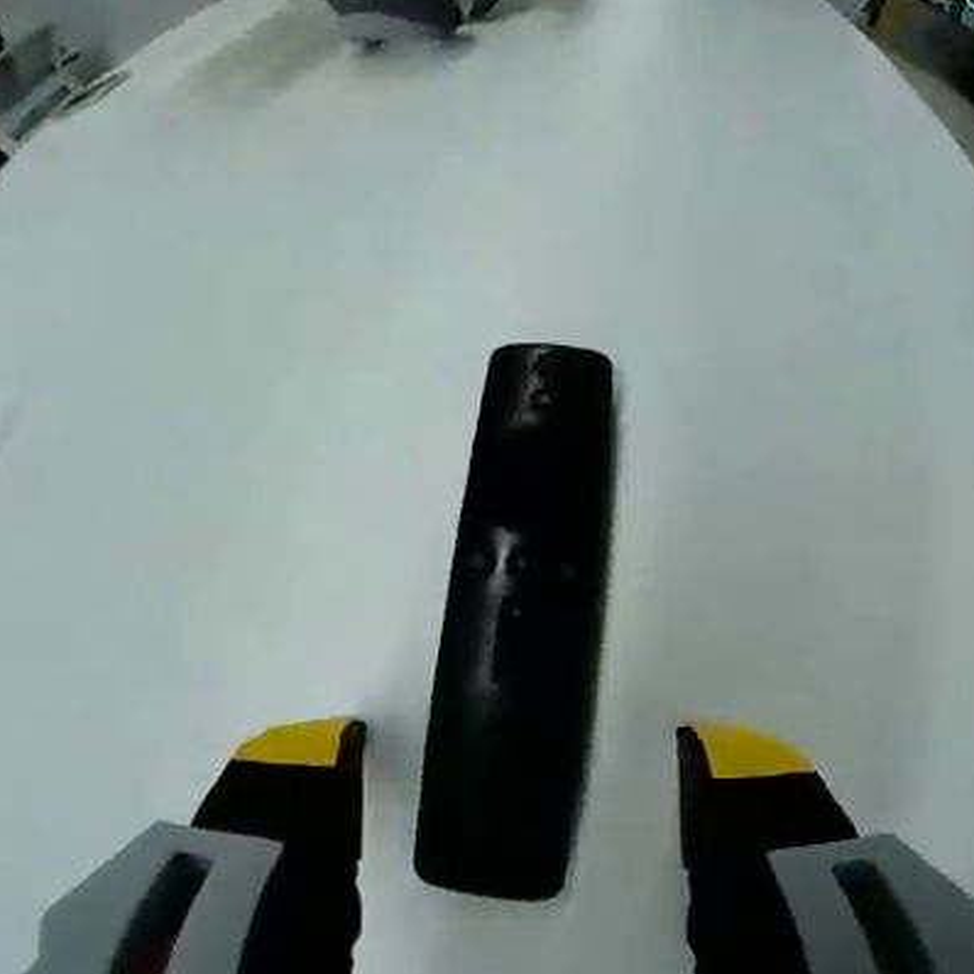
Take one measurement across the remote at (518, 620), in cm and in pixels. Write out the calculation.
True size ≈ 4.1 cm
Edges: (446, 610), (603, 632)
Size in pixels = √((603 − 446)² + (632 − 610)²) = 159 px
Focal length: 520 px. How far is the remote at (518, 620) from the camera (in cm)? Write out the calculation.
Depth = focal length × true size / size in pixels = 520 × 4.1 / 159 = 13.4 cm
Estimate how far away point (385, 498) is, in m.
0.151
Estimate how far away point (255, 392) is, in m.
0.167
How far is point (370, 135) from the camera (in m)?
0.232
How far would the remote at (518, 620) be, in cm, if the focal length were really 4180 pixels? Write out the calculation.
Depth = focal length × true size / size in pixels = 4180 × 4.1 / 159 = 107.8 cm
